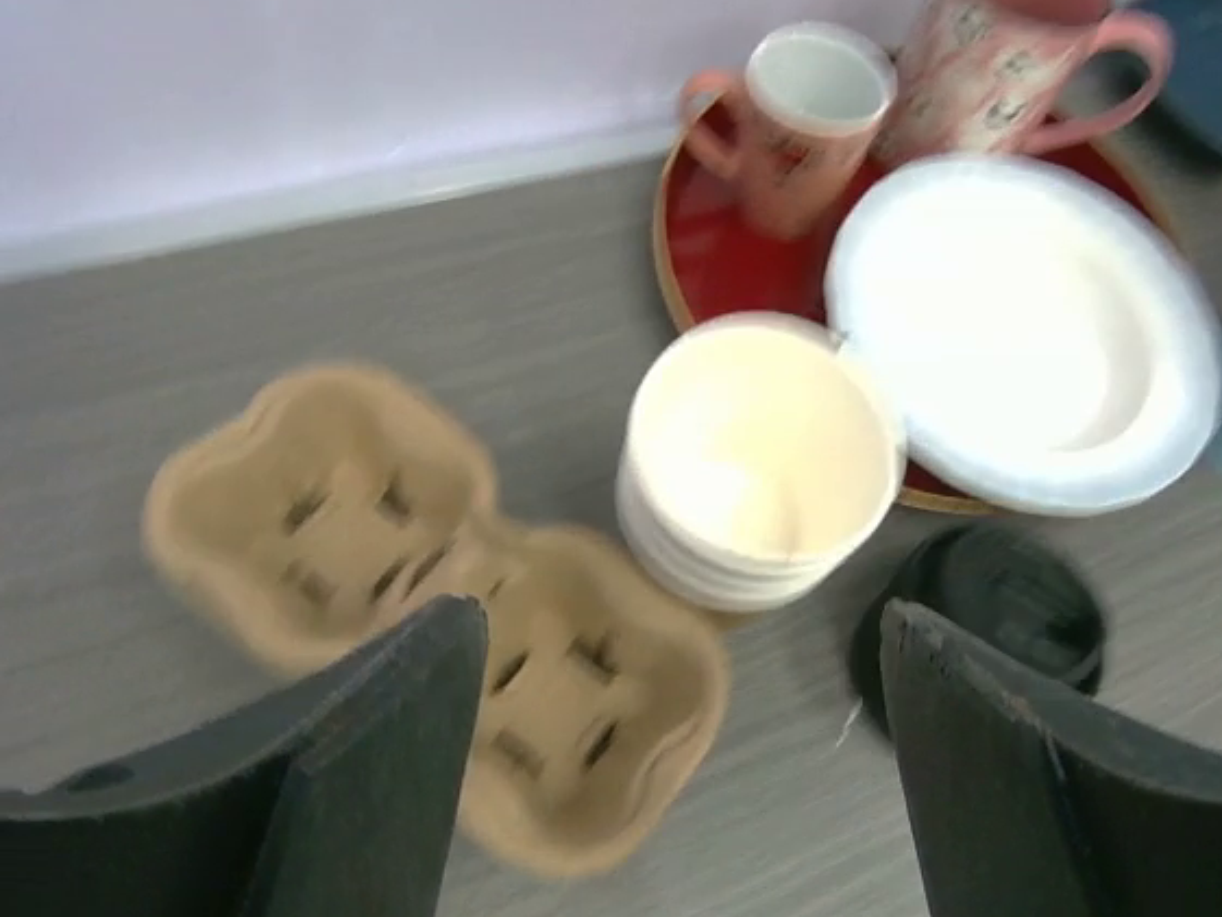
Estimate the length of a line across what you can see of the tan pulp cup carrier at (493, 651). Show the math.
Real span ≈ 20.9 cm
Endpoints: (216, 430), (674, 796)
Apparent span = √((674 - 216)² + (796 - 430)²) = 586 px
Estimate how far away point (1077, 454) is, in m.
0.413
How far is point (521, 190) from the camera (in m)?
0.463
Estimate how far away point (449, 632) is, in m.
0.130
